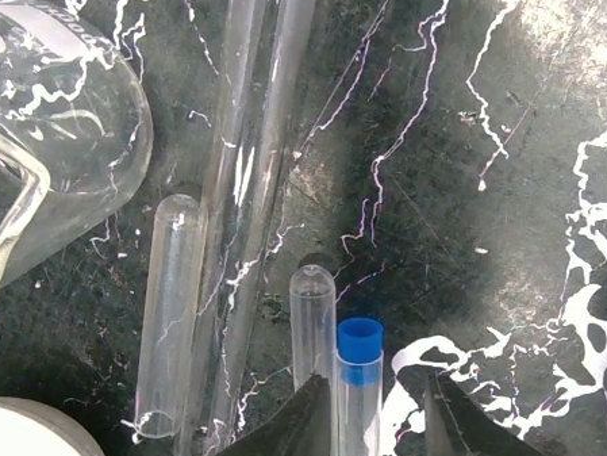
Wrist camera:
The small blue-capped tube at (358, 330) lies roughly 1.9 cm from the fingertips.
